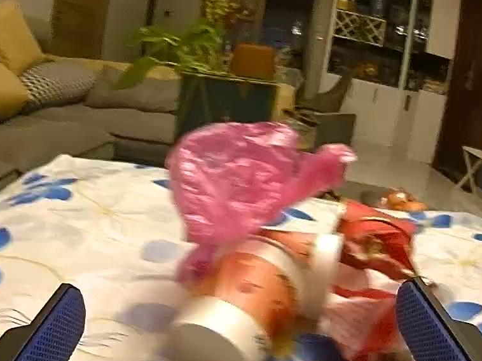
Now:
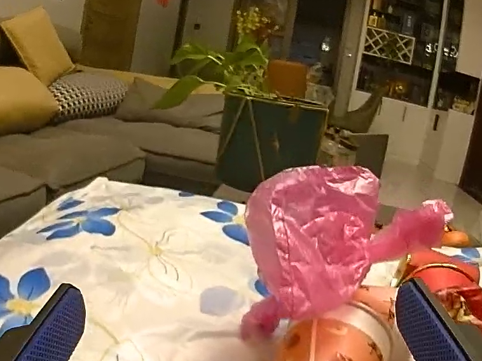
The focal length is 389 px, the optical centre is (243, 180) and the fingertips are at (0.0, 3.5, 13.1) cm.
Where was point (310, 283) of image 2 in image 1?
[215, 213]
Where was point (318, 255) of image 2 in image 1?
[226, 192]
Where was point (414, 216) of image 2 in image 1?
[318, 160]
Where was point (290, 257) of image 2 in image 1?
[196, 191]
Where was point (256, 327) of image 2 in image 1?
[192, 272]
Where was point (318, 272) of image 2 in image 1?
[223, 205]
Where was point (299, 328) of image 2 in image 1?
[218, 263]
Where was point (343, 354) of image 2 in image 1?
[251, 281]
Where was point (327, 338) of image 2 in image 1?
[237, 268]
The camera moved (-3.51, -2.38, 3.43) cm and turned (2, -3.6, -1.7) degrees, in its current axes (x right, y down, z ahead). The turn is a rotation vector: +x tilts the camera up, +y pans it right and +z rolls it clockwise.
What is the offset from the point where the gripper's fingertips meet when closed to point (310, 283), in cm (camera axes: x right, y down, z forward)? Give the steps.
Match in image 1: (215, 213)
Lens distortion: small
Without the rotation = (215, 213) rotated by (-2, 3.6, 1.7) degrees = (238, 226)
Disparity in x = 238 - 310 = -72 px
Pixels from centre = 238 - 243 = -5 px
Depth = (focal length * move right - pixels from centre * move ahead) / disparity = (389 * (-3.51) - (-5) * 3.43) / (-72) = (-1365.39 - (-17.15)) / (-72) = -1348.24 / (-72) = 18.7 cm
Right of the camera ≈ 3.4 cm
Down from the camera ≈ 5.1 cm
From the fingertips = (right, down, depth) - fingertips = (3.4, 5.1, 18.7) - (0.0, 3.5, 13.1) = (3.4, 1.6, 5.6) cm
If I closed now, would that point be between the fingertips? no
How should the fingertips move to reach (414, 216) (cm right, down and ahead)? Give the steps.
Match in image 1: (318, 160)
Lens distortion: too large to triangulate
Depth by eye ≈ 20.8 cm
Right of the camera ≈ 9.9 cm
Down from the camera ≈ 2.1 cm
From the fingertips = (right, down, depth) - fingertips = (9.9, 2.1, 20.8) - (0.0, 3.5, 13.1) = (9.9, -1.4, 7.7) cm
If I closed now, would that point be between the fingertips? no
